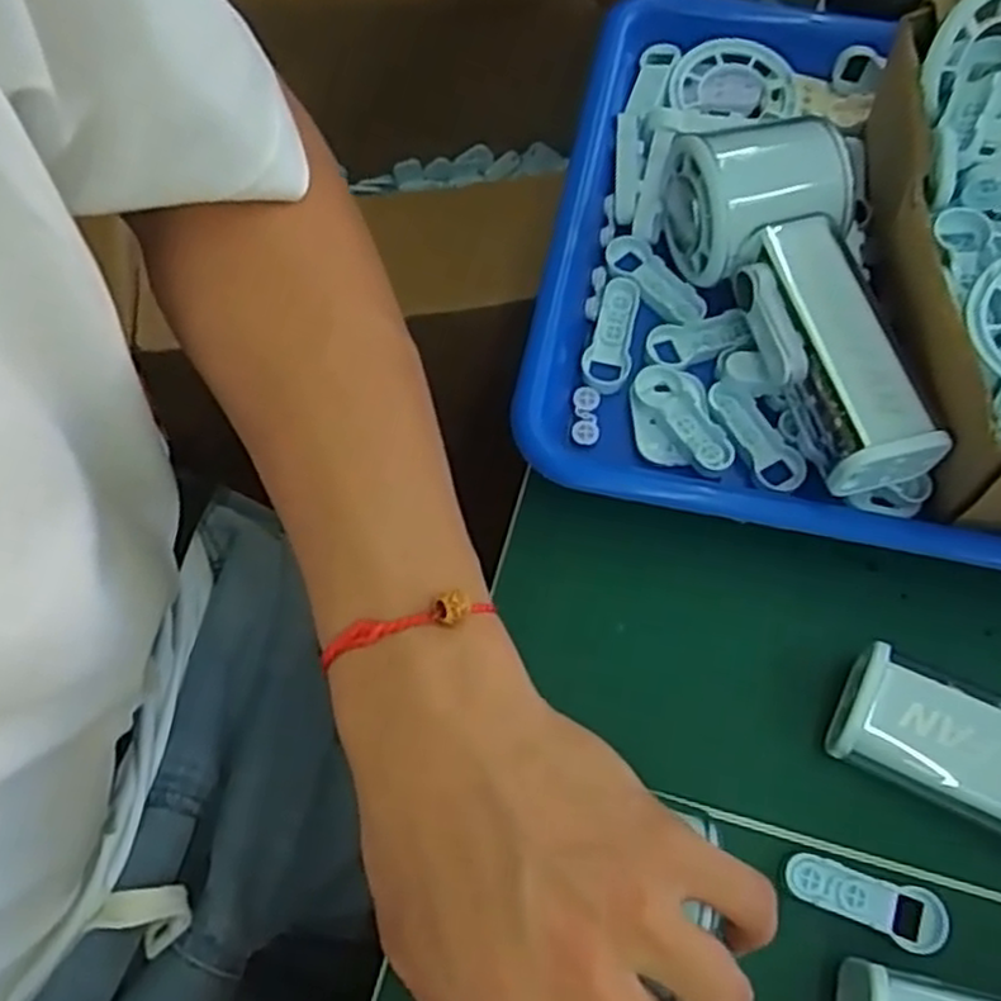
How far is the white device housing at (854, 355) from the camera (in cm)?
31.6
